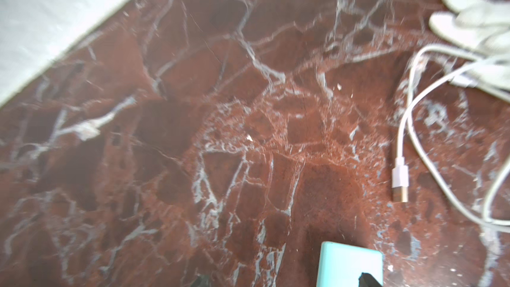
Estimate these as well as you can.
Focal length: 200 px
Would turning the camera right reduce the error in centring the teal charger block at (343,260)? Yes
If the gripper moved sideways into the teal charger block at (343,260), which side of the gripper, left or right, would trail behind the contact, as the camera sees it? Left
